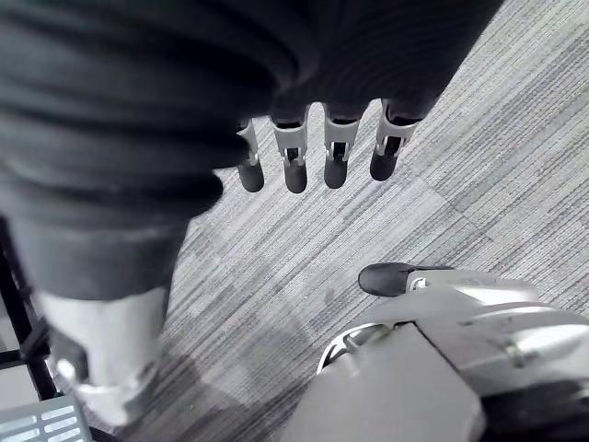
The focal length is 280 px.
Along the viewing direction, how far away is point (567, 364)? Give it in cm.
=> approx. 9.8 centimetres
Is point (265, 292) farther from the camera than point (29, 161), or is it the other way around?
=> point (265, 292)
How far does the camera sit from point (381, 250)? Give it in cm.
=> approx. 59.1 centimetres
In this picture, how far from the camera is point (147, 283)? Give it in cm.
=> approx. 6.9 centimetres
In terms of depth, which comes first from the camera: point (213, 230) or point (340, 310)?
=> point (340, 310)
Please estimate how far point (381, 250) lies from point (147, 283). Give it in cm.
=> approx. 57.3 centimetres
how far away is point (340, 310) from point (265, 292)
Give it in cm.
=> approx. 18.5 centimetres
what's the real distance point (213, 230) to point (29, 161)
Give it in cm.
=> approx. 73.2 centimetres
